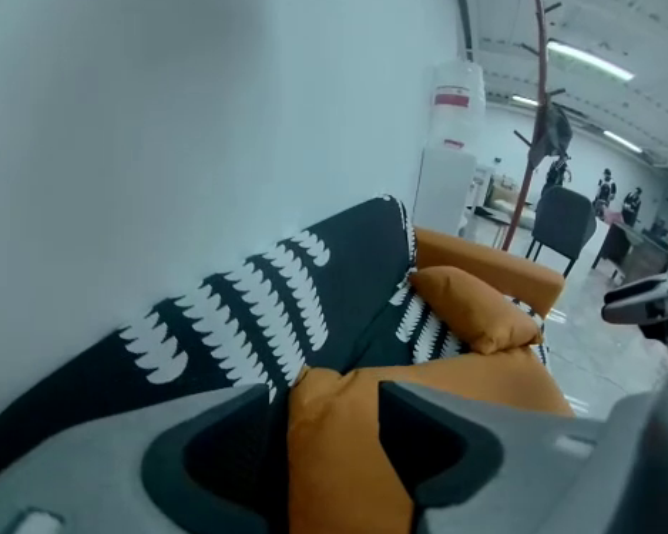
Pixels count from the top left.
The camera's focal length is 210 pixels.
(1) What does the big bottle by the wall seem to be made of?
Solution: It seems to be made of clear plastic.
(2) If you measured straight from the point at (365, 312) to the small cushion at (476, 306) with a ruler, what would you get in millimeters?
Solution: Approximately 247 millimetres.
(3) checking depth order, the point at (315, 165) or the point at (361, 386) nearer the camera?
Solution: The point at (361, 386).
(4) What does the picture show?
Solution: A tilted view past gripper jaws of an orange sofa with a black and white patterned cover against a pale wall, with a large bright room beyond.
(5) What's the camera's distance to the point at (497, 185) in millimeters?
Solution: It's roughly 3778 millimetres from the lens.
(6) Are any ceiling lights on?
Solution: Yes, several are lit.
